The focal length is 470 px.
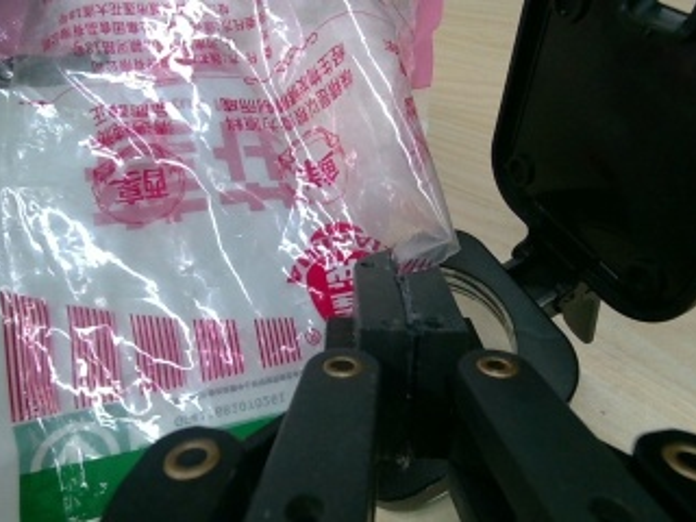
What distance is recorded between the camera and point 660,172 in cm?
10.1

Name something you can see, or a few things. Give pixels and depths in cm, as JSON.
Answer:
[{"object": "bag", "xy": [162, 218], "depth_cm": 13.1}]

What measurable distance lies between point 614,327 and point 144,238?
197mm

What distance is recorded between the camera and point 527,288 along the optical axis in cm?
14.4

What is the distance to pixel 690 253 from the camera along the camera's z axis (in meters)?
0.100

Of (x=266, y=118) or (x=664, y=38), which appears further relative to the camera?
(x=266, y=118)

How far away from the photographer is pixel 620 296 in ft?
0.399

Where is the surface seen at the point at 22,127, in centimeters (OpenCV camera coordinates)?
(-8.9, -3.7, 12.9)

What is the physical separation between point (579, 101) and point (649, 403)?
13.8cm

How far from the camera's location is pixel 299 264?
0.376ft

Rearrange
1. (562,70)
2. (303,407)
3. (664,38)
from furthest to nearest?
(562,70) → (664,38) → (303,407)

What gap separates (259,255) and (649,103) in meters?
0.099

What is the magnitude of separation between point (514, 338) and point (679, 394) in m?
0.107

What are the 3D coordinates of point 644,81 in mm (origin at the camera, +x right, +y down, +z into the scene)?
(62, -37, 97)

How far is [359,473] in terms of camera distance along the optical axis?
5.2 centimetres

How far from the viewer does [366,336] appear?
80 mm

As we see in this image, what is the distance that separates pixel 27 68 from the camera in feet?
0.435

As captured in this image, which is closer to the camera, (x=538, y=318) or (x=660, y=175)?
(x=660, y=175)
